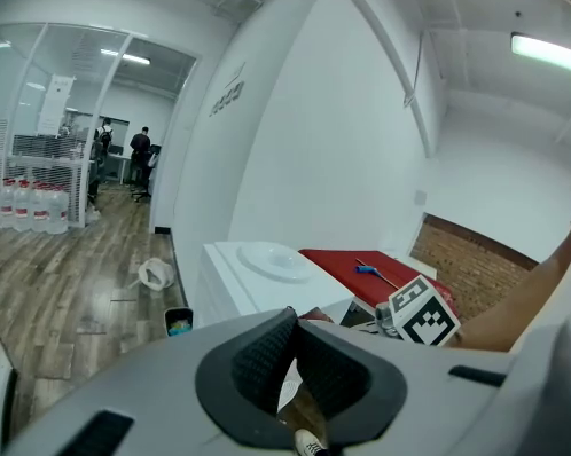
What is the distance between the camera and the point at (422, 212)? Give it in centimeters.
About 202.4 cm
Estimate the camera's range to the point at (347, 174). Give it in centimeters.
About 90.4 cm
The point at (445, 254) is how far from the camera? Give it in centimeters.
About 178.7 cm
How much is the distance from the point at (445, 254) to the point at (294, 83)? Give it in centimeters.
About 261.7 cm
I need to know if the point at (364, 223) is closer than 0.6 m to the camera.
No
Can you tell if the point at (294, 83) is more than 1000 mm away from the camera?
No
